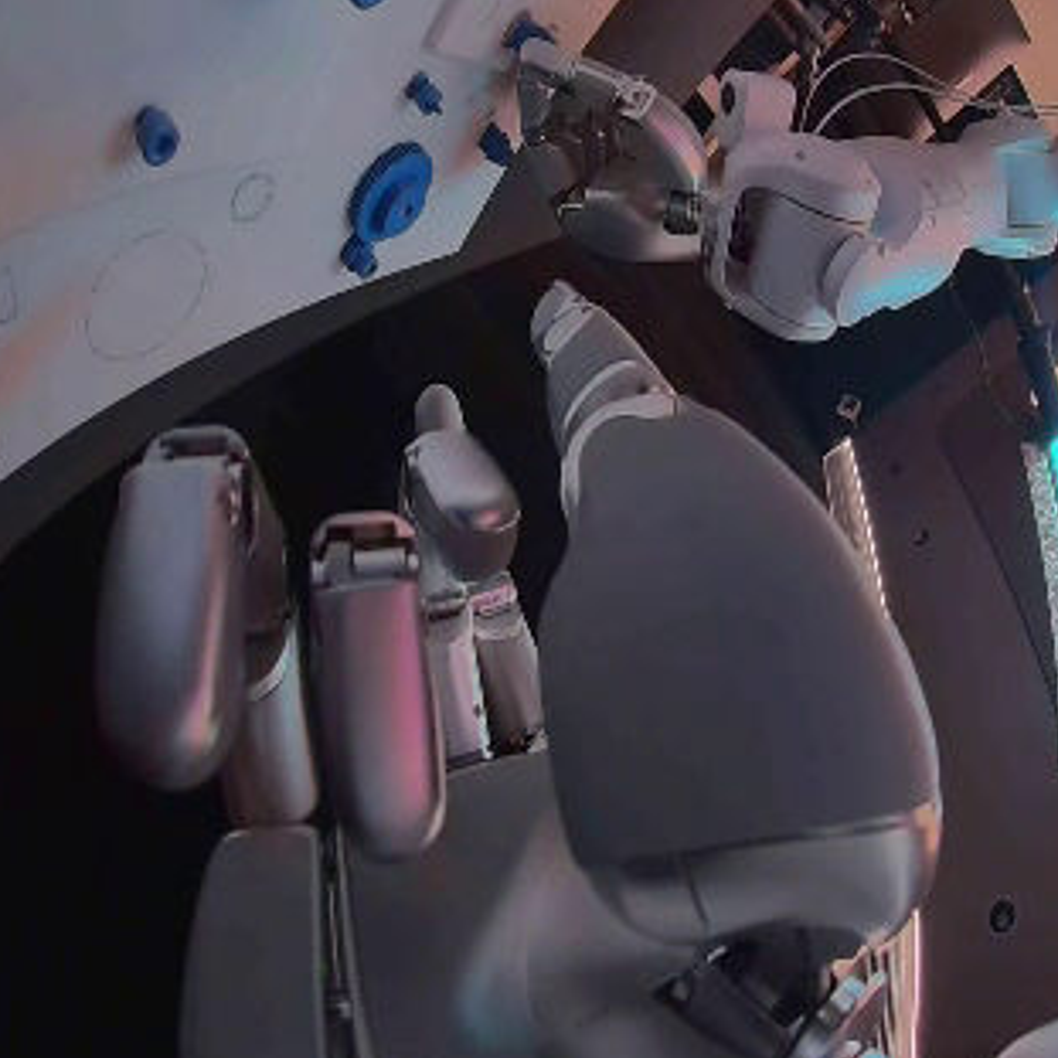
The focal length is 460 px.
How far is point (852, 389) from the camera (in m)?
2.460
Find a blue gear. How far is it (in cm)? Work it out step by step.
Location: (392, 192)
Edge pixels: (341, 252), (426, 154)
Span in pixels = √((426 − 341)² + (252 − 154)²) = 130 px
True span ≈ 7.5 cm
Depth = focal length × true span ÷ span in pixels = 460 × 7.5 ÷ 130 = 26.5 cm
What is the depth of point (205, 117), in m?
0.117
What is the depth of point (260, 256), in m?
0.207
